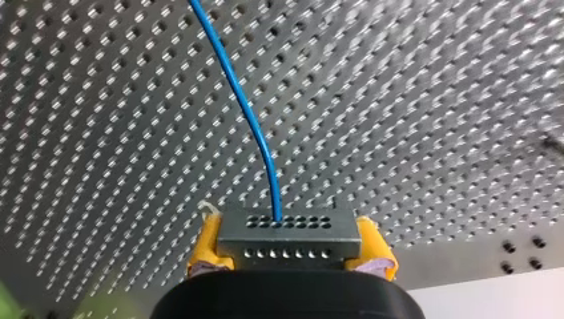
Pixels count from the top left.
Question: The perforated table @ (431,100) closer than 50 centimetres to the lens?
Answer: yes

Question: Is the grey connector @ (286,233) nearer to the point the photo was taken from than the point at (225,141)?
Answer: yes

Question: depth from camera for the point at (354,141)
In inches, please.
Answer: about 13.6 inches

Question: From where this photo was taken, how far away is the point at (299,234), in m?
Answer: about 0.114 metres

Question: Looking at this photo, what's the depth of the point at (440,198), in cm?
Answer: about 38.2 centimetres

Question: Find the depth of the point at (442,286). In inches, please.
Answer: about 17.3 inches

